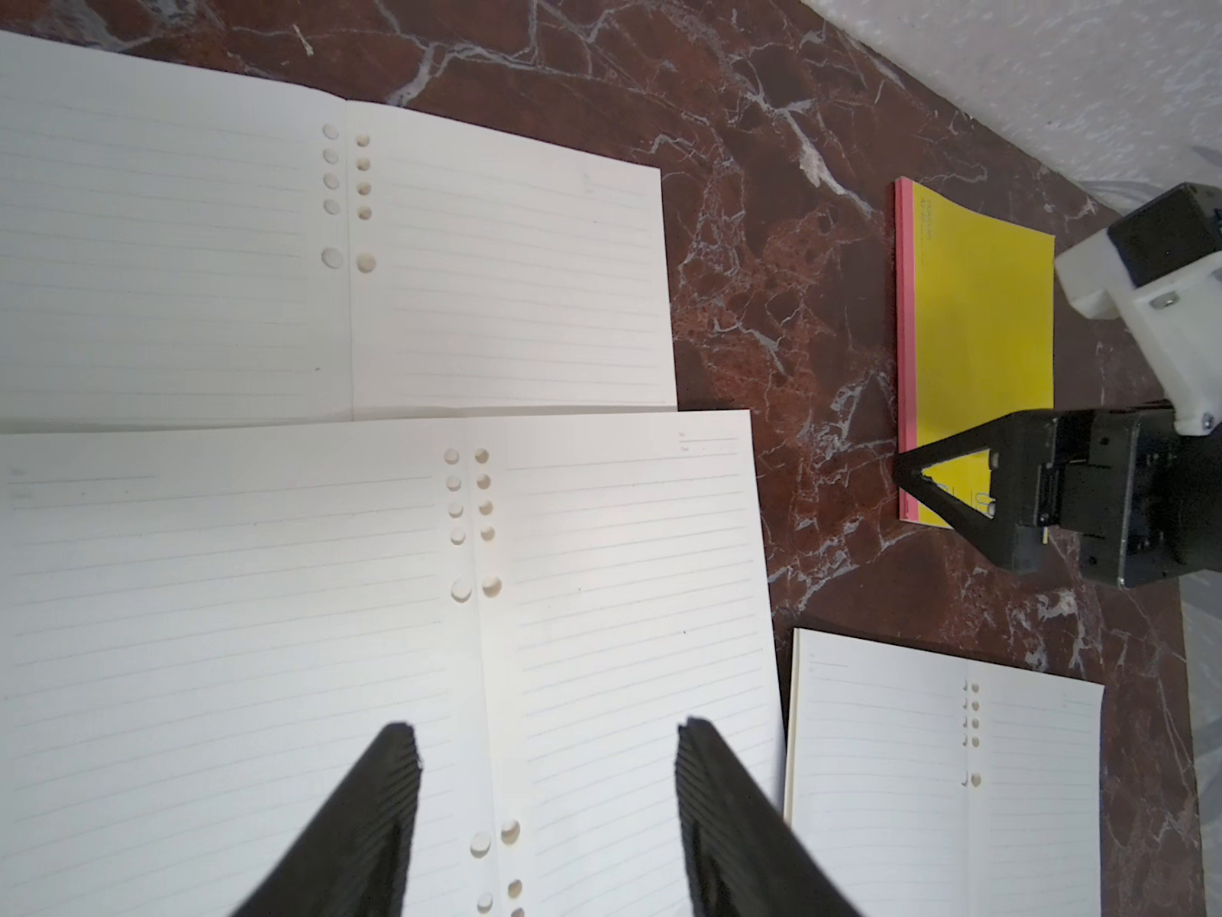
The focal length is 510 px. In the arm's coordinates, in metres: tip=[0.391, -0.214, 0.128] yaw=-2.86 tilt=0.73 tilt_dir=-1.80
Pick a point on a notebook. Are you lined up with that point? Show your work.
Notebook: at (945, 753)
Where the gripper would land if lowered straight down: (433, 642)
Offset right in the image: about 0.298 m
Offset up in the image: about -0.081 m
Image right, in the arm's axes = (cos(yaw), sin(yaw)) = (cos(-2.86), sin(-2.86)) = (-0.961, -0.278)
Image up, in the arm's axes = (-sin(yaw), cos(yaw)) = (0.278, -0.961)
Move = offset right * image right + offset up * image up = 0.298 * (-0.961, -0.278) + (-0.081) * (0.278, -0.961) = (-0.309, -0.005) m
Target = tip + move = (0.391, -0.214) + (-0.309, -0.005) = (0.082, -0.219) m
Length of the move = sqrt((-0.309)^2 + (-0.005)^2) = 0.309 m
Lined up (within 0.02 m)? 0.309 >= 0.02, so no
